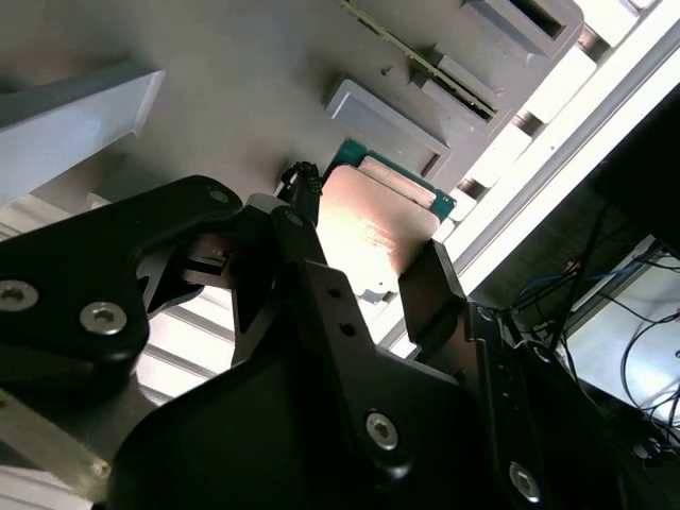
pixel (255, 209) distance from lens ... 12 cm
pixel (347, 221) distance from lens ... 15 cm
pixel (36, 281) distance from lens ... 7 cm
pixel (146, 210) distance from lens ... 9 cm
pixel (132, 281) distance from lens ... 8 cm
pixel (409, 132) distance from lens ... 18 cm
